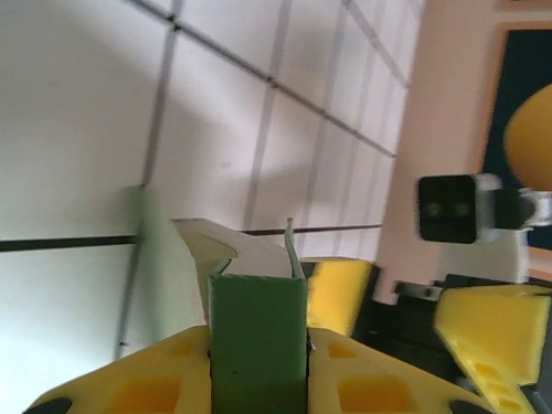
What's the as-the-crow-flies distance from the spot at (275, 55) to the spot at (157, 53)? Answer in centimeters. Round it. Approximately 11 centimeters.
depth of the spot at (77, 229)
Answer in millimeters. Somewhere near 168 millimeters.
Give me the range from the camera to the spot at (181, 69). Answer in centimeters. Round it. 20 centimeters from the camera.
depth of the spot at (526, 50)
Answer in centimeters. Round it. About 64 centimeters.
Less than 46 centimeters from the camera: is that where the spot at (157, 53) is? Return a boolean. true
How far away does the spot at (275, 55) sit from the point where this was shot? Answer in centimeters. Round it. About 28 centimeters.
